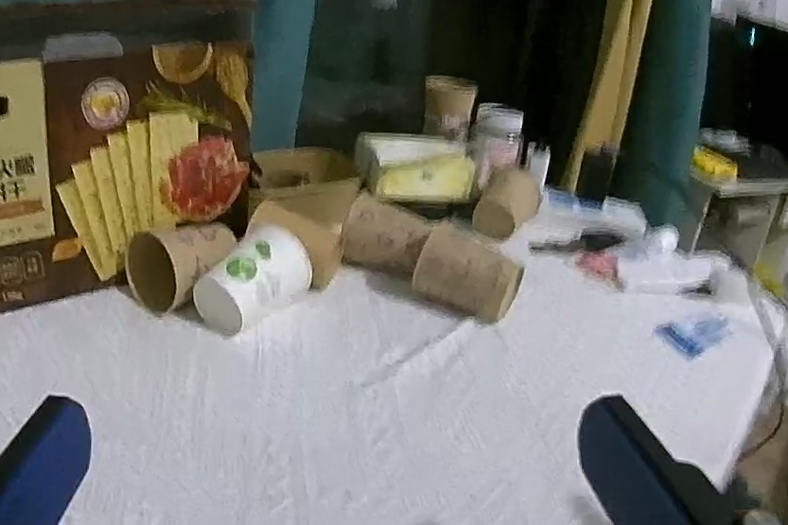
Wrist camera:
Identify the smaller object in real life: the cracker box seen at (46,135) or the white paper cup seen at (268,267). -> The white paper cup
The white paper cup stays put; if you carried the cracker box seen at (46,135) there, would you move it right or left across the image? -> Right
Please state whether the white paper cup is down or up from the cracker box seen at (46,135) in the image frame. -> Down
